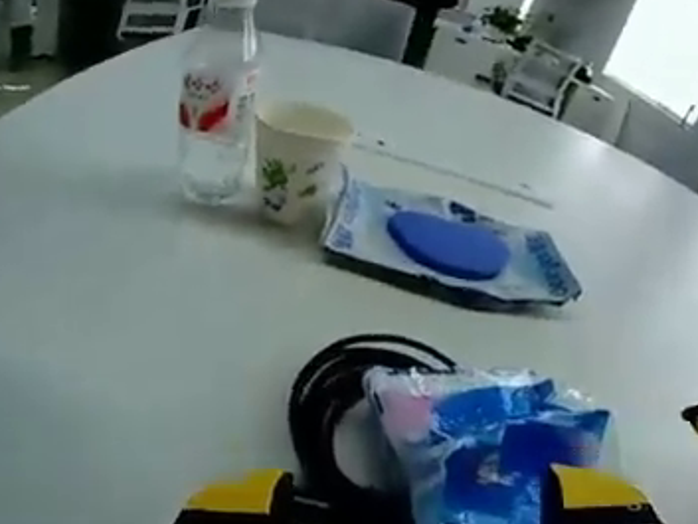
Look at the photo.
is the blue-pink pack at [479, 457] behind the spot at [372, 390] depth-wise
no
